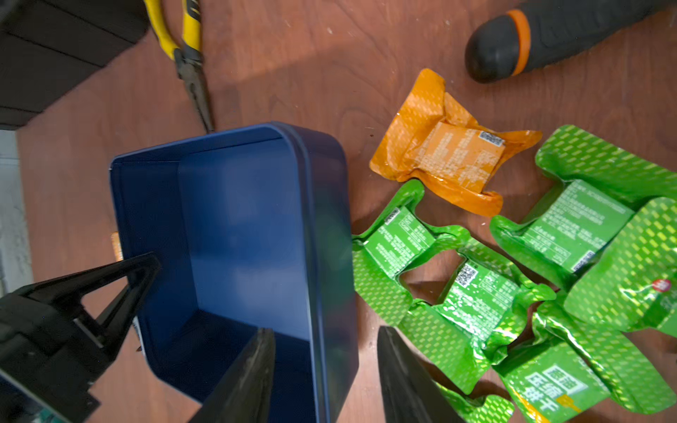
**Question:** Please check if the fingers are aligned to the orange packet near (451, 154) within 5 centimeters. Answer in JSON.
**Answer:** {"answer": false}

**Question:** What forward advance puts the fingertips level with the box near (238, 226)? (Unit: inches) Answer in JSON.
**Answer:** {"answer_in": 5.3}

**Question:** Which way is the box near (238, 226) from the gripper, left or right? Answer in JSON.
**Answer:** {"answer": "left"}

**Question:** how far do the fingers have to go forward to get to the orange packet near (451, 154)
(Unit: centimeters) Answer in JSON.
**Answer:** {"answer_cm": 8.9}

